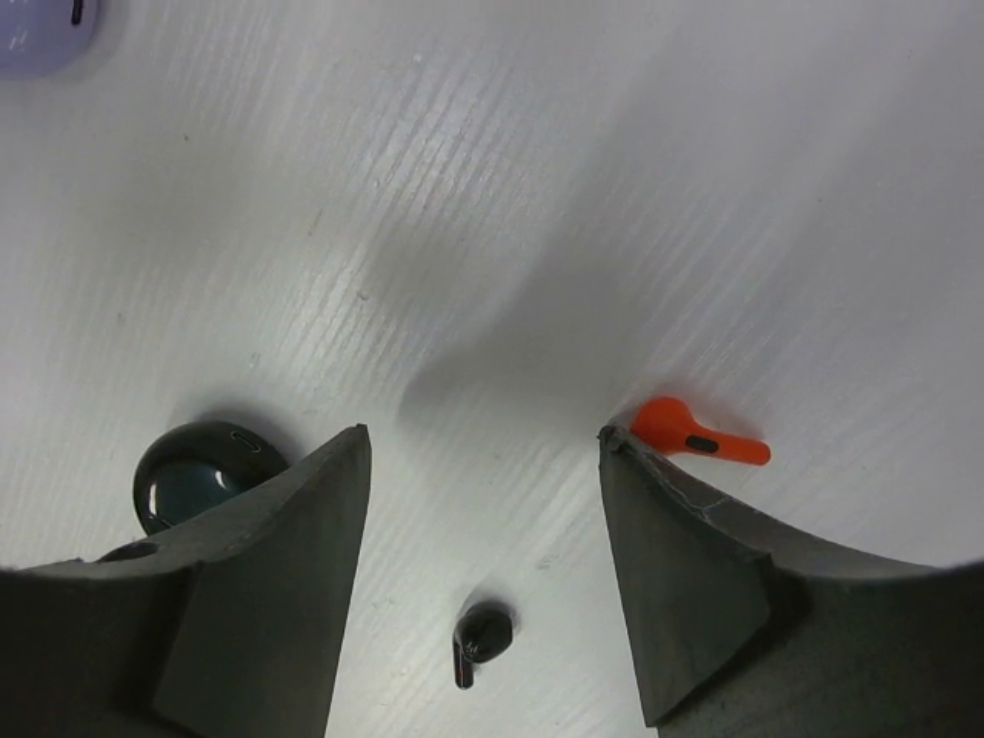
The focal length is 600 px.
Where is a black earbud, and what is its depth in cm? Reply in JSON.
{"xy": [480, 637], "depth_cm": 17.4}
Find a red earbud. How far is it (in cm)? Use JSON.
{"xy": [700, 434], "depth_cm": 14.3}
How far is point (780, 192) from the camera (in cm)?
12.3
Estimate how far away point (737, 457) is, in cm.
14.3
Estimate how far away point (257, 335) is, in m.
0.16
